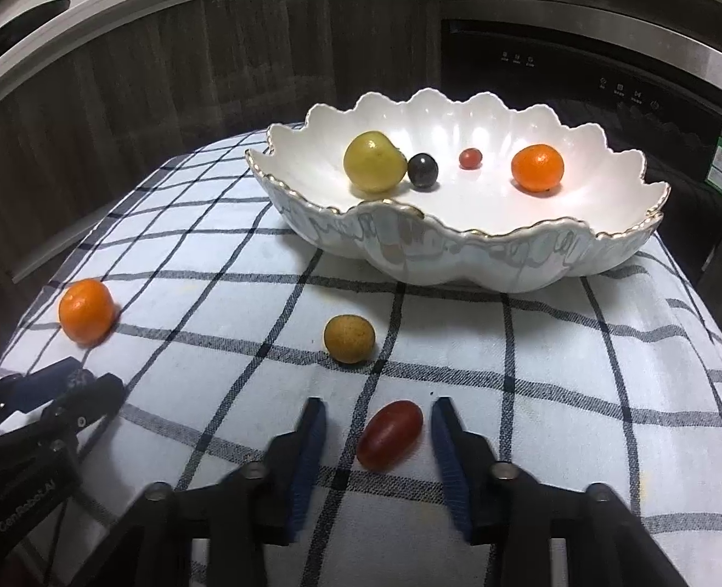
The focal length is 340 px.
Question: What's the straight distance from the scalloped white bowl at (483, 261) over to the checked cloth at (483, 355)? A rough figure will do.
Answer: 5 cm

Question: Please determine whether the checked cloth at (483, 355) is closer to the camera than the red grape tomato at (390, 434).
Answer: No

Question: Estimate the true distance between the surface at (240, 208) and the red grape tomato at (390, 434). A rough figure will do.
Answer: 24 cm

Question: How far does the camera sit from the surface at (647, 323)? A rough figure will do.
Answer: 14 cm

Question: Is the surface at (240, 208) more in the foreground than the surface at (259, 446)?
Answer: No

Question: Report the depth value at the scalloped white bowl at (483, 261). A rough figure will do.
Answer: 13 cm

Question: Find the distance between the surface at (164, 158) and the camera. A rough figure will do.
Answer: 50 cm

